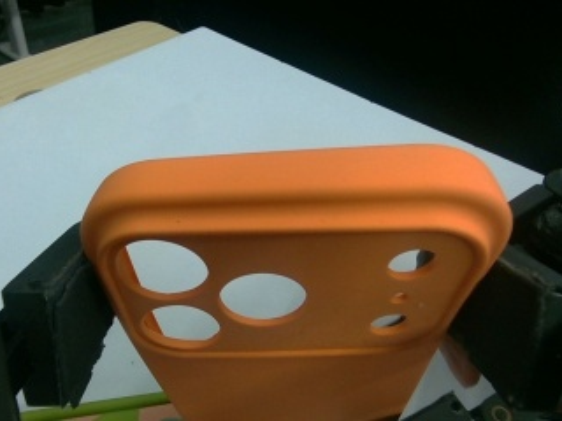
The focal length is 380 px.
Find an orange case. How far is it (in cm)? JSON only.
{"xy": [308, 214], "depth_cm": 6.0}
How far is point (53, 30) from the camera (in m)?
1.858
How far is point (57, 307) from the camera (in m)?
0.066
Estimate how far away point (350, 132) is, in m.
0.396
